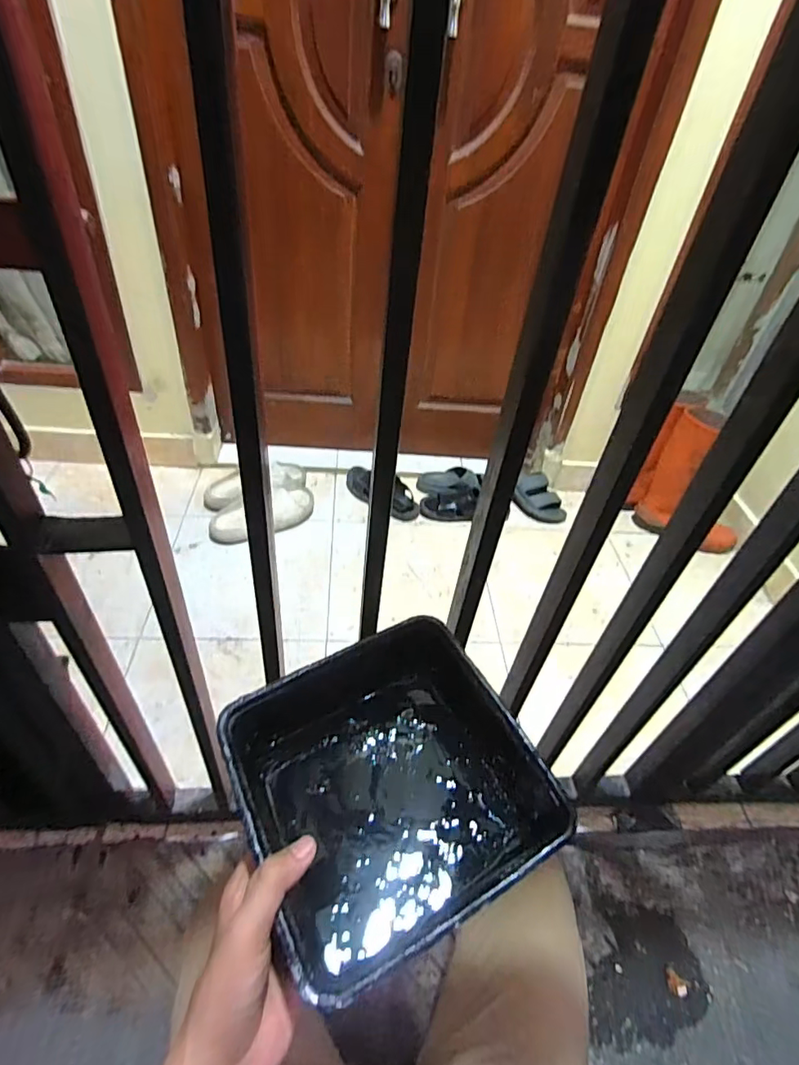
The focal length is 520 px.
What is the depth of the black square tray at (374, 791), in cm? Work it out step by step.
Endpoints: (287, 973), (561, 785)
Physical size ≈ 24.8 cm
Apparent size = sqrt((561 - 287)^2 + (973 - 785)^2) = 332 px
Distance from the camera = focal length * physical size / apparent size = 520 * 24.8 / 332 = 38.8 cm
